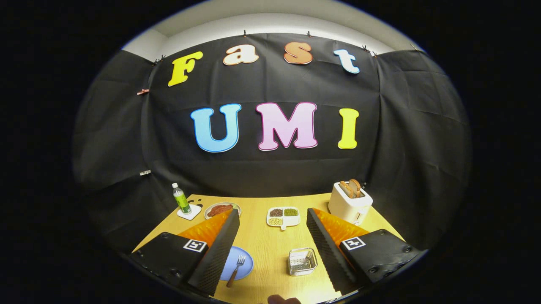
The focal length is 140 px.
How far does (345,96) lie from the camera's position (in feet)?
2.533

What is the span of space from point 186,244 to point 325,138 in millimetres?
894

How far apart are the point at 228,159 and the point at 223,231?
773mm

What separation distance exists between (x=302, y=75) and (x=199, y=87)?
2.189 ft

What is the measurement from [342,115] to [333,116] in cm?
7.6

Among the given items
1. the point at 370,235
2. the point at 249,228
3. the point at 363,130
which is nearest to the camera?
the point at 370,235

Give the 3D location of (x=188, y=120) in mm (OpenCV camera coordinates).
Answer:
(-547, -273, 739)

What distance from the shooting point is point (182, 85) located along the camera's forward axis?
667 millimetres

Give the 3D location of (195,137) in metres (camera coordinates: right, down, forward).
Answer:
(-0.491, -0.150, 0.771)

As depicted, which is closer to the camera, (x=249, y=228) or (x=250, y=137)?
(x=249, y=228)

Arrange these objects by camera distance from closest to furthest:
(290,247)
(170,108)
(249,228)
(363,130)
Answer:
(290,247)
(249,228)
(170,108)
(363,130)

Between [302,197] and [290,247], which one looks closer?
[290,247]

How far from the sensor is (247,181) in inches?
34.26

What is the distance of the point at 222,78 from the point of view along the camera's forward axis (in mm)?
690

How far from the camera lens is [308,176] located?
2.926 feet

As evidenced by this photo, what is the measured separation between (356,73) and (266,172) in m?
1.089

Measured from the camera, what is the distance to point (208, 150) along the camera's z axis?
31.58 inches

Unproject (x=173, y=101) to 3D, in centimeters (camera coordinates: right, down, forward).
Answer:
(-69.2, -44.3, 69.0)

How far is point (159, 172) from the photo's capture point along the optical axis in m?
0.790

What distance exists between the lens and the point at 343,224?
0.098 meters

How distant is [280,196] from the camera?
91.2cm

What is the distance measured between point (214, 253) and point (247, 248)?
0.486 meters

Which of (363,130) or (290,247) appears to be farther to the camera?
(363,130)
